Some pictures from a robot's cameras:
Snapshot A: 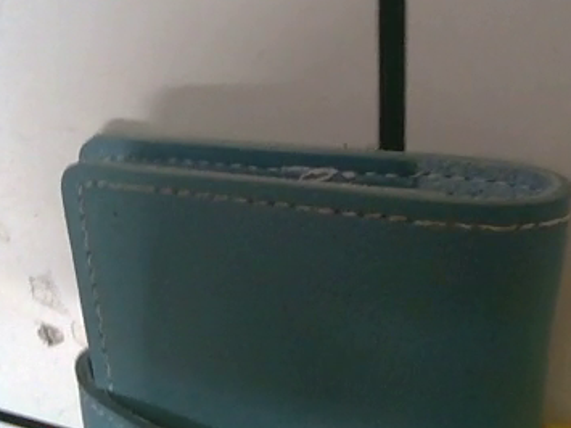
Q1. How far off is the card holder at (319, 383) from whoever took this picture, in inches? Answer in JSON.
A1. {"value_in": 3.4}

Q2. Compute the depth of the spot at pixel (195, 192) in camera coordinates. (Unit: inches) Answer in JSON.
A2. {"value_in": 3.3}

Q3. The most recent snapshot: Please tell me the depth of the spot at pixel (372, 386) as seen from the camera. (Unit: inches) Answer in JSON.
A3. {"value_in": 3.3}

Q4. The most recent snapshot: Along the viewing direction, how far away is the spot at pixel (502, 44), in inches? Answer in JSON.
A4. {"value_in": 3.2}

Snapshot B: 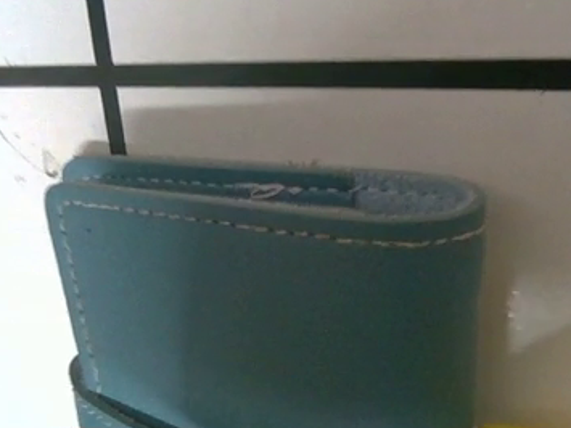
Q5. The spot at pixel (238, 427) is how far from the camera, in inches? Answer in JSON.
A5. {"value_in": 3.8}

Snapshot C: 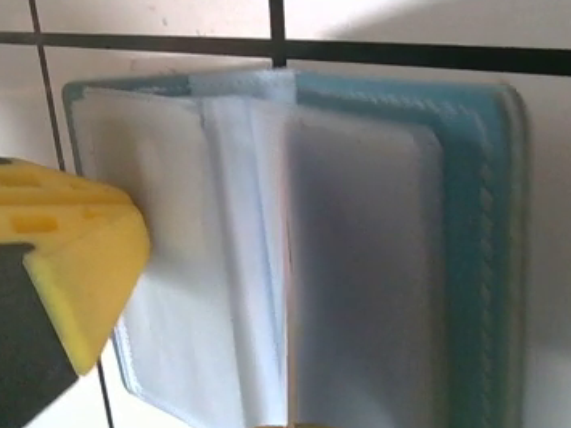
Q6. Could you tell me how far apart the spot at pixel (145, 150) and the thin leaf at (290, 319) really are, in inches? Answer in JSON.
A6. {"value_in": 2.3}

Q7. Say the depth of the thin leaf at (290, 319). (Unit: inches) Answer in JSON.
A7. {"value_in": 5.6}

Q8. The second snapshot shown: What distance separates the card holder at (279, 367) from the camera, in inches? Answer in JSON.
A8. {"value_in": 3.5}

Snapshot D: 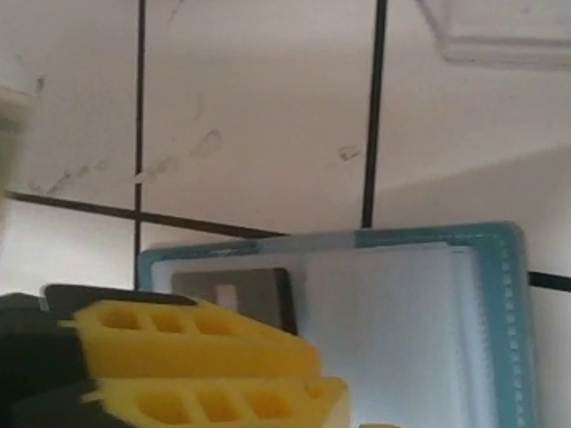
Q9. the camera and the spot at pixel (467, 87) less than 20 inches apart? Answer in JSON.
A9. {"value": true}

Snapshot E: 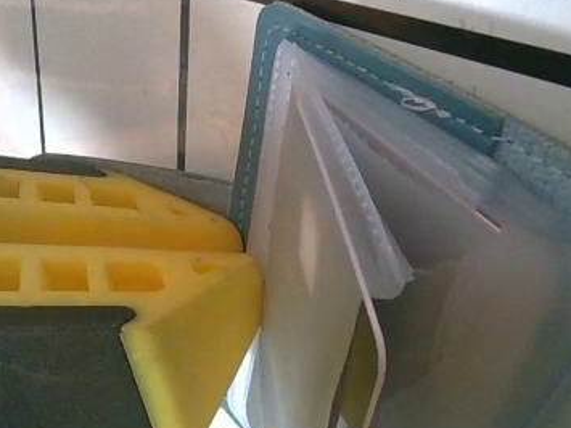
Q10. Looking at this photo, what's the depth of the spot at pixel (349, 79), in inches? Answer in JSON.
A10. {"value_in": 4.0}

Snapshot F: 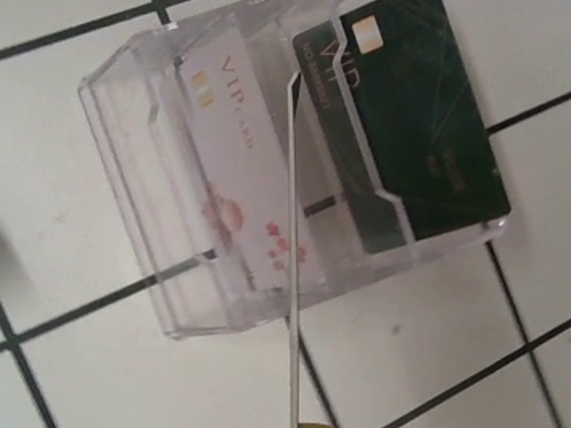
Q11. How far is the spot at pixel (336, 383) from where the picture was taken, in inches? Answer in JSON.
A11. {"value_in": 10.5}

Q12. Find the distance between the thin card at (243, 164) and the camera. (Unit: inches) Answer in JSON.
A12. {"value_in": 10.1}

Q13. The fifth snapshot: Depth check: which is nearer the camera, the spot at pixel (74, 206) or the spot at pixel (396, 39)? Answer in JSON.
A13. {"value": "spot at pixel (396, 39)"}

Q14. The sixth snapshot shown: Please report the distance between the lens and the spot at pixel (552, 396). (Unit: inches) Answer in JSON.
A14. {"value_in": 11.7}

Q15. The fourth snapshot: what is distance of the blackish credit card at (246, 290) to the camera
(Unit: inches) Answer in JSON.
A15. {"value_in": 8.4}

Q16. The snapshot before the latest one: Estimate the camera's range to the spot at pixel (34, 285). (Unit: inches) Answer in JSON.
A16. {"value_in": 4.0}

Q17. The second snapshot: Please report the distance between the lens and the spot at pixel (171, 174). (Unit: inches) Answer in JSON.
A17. {"value_in": 4.1}

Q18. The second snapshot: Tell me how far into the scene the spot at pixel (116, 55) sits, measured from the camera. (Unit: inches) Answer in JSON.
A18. {"value_in": 4.3}

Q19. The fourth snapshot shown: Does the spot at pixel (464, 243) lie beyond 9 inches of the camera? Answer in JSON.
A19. {"value": false}

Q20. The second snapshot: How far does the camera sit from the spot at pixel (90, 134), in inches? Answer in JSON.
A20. {"value_in": 4.7}

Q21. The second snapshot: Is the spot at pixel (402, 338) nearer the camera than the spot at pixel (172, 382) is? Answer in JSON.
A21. {"value": true}

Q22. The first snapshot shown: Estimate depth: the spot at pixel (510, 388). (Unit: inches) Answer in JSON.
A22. {"value_in": 3.1}

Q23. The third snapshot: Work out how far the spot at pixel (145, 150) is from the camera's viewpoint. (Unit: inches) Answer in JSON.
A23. {"value_in": 6.4}

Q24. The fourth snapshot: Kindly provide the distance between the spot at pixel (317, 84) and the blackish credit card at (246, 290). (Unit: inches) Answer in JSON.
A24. {"value_in": 2.8}

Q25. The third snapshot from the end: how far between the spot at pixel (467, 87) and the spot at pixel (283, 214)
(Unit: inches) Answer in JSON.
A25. {"value_in": 2.8}

